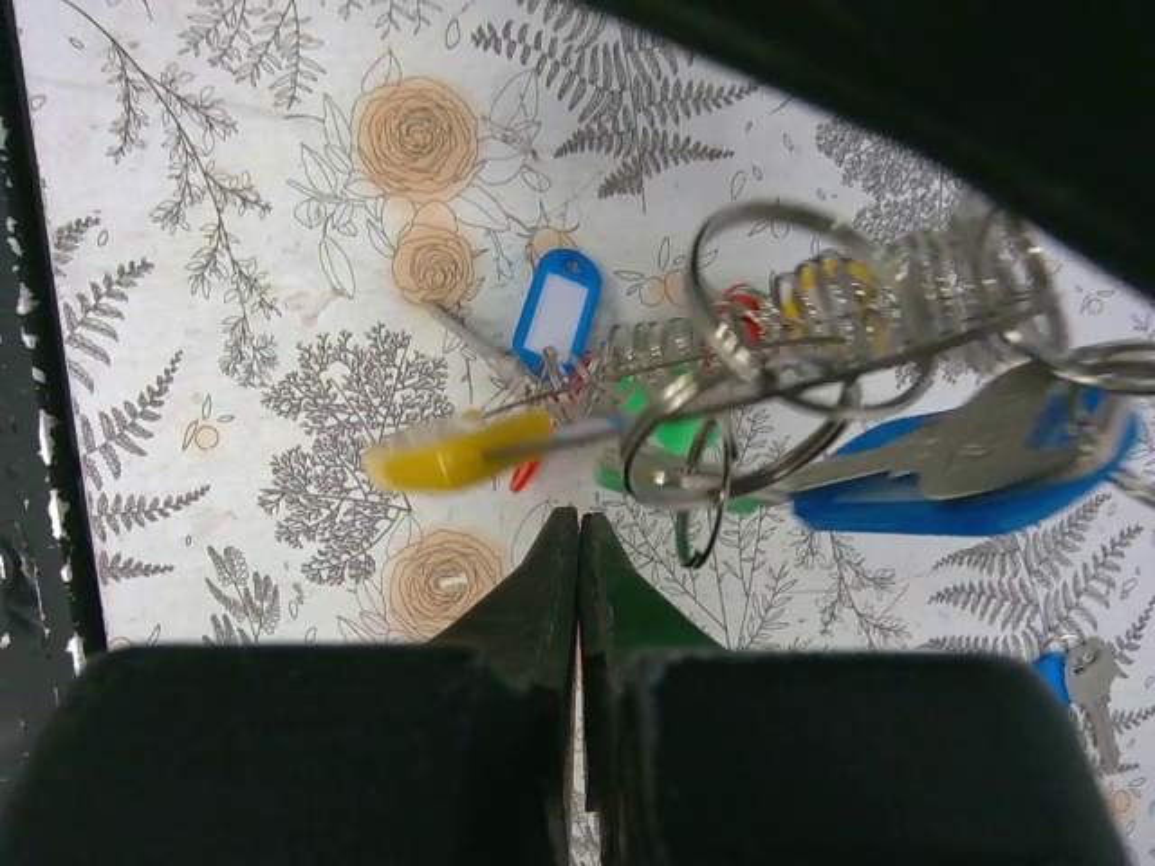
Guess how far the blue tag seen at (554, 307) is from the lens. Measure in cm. About 22.7 centimeters
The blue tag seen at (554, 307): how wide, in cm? About 2.3 centimeters
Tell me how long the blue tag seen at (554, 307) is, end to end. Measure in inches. About 1.7 inches
